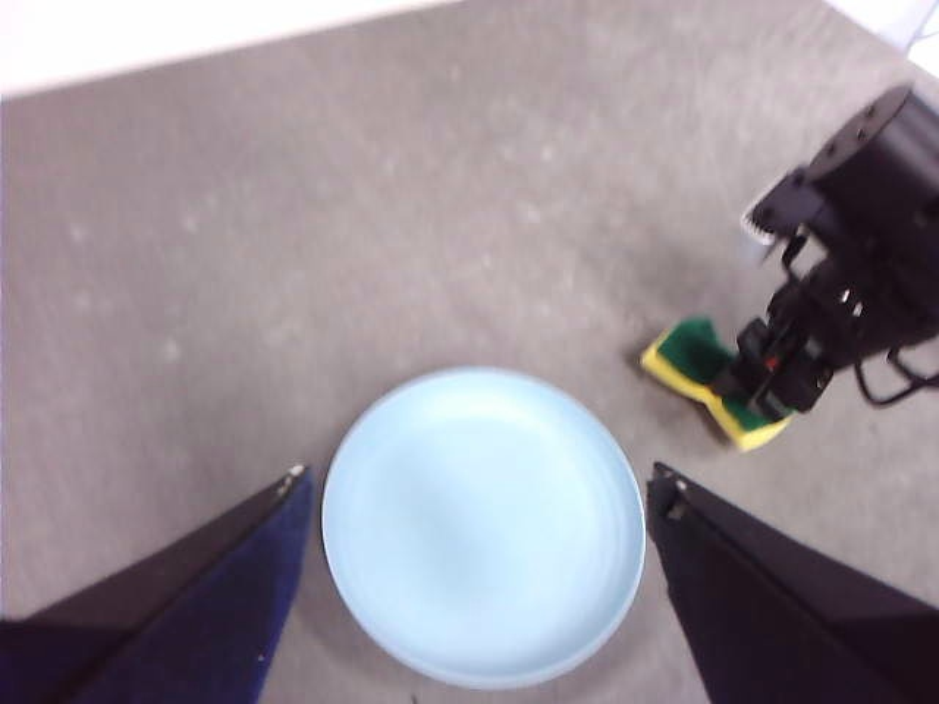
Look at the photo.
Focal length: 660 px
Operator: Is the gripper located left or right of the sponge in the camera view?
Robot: Left.
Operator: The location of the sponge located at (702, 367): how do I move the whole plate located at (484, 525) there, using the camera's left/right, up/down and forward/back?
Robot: Right: 0.162 meters, up: 0.102 meters and forward: 0.062 meters.
